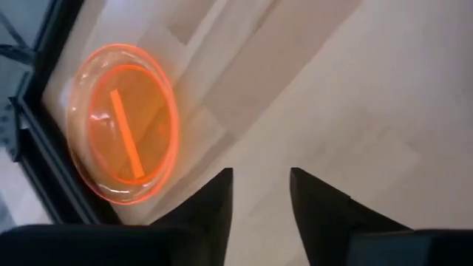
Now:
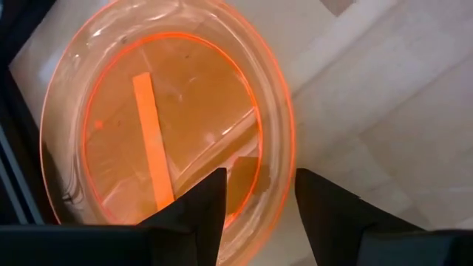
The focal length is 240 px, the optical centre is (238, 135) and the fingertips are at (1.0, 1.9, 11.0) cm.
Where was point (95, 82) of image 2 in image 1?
[91, 99]
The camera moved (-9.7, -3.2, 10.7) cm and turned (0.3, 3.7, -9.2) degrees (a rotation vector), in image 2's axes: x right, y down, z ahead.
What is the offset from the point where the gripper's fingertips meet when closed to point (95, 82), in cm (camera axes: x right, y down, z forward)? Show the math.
Same point in image 1: (91, 99)
Lens distortion: too large to triangulate
Depth by eye ≈ 16.5 cm
Right of the camera = (x - centre x) × depth / focal length = (95 - 238) × 16.5 / 240 = -9.8 cm
Down from the camera = (y - centre y) × depth / focal length = (82 - 135) × 16.5 / 240 = -3.6 cm
From the fingertips = (right, down, depth) - fingertips = (-9.8, -3.6, 16.5) - (1.0, 1.9, 11.0) = (-10.8, -5.5, 5.5) cm
Is that point where the fingertips would close? no
